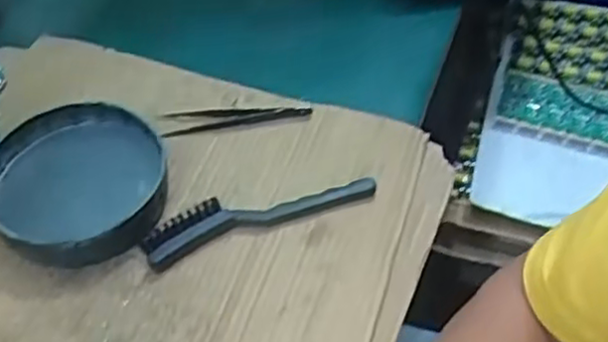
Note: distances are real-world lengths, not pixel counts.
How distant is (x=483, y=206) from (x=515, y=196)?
1.55 inches

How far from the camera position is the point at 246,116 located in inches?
22.43

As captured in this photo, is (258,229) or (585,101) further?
(585,101)

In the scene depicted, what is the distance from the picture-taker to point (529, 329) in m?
0.43

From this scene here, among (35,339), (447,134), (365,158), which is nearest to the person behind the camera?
(35,339)

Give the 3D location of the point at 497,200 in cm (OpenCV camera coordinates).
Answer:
(22.5, 3.4, 82.4)

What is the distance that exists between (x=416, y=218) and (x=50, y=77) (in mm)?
331

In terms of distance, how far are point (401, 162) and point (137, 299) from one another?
0.712 ft

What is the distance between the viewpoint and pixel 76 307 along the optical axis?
0.48 meters

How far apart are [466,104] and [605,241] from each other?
17.35 inches

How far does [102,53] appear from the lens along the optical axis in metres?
0.63

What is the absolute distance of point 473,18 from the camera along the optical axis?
0.72 m

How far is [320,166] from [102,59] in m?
0.23

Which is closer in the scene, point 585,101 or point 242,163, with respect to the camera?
point 242,163

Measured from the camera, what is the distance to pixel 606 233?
38.0cm

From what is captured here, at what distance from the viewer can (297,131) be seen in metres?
0.56

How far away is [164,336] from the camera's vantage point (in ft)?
1.51

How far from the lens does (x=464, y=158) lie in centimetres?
86.0

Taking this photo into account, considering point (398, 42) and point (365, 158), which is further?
point (398, 42)

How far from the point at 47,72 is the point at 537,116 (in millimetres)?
591

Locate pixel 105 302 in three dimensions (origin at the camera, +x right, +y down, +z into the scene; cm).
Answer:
(-13.5, 9.0, 47.6)

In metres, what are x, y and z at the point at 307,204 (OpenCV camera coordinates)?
(0.002, 0.024, 0.509)

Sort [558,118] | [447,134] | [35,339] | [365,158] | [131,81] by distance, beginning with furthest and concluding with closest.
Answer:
[558,118], [447,134], [131,81], [365,158], [35,339]
